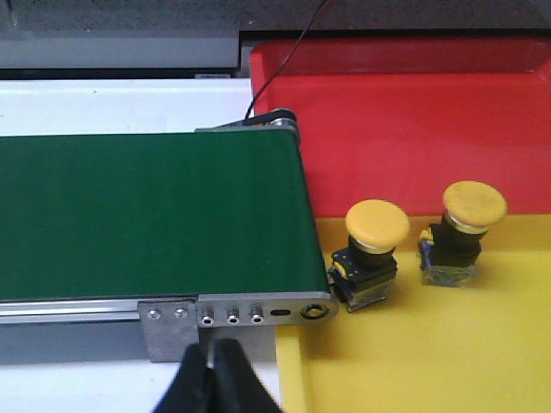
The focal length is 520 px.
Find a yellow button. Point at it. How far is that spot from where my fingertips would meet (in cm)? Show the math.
Where the fingertips would meet: pixel (223, 382), depth ≈ 11.7 cm
Yellow button: pixel (376, 223), depth ≈ 31.5 cm
Forward = object depth - fingertip depth = 31.5 - 11.7 = 19.8 cm
Right of the fingertips ≈ 9.8 cm
Down from the fingertips ≈ -4.2 cm
Distance = √(forward² + right² + down²) = √(19.8² + 9.8² + (-4.2)²) = 22.5 cm
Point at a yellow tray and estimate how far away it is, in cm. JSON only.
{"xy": [420, 389], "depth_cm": 32.5}
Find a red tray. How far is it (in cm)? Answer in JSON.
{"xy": [407, 116], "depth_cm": 51.0}
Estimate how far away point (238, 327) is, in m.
0.35
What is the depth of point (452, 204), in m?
0.33
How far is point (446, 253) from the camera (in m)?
0.35
